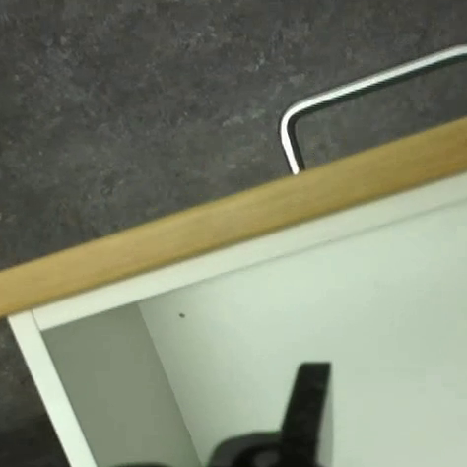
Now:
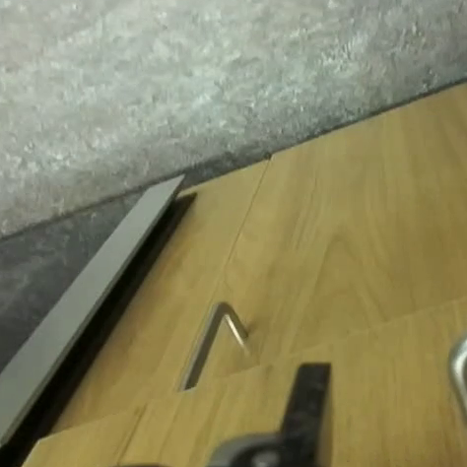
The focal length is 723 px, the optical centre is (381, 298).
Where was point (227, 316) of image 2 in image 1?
hidden
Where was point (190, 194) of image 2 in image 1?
hidden
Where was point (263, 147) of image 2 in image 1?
hidden
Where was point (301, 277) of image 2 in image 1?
hidden
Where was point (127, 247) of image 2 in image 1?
hidden
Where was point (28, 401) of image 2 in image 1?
out of view
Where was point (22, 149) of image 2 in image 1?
hidden
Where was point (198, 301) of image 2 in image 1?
hidden
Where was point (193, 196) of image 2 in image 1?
hidden
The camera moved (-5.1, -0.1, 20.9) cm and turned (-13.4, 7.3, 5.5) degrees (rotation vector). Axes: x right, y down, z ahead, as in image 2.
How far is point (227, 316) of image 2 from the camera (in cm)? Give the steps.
Match in image 1: hidden, so can't triangulate
Estimated depth ≈ 44.0 cm
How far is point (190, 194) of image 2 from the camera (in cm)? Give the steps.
Match in image 1: hidden, so can't triangulate
Estimated depth ≈ 80.8 cm
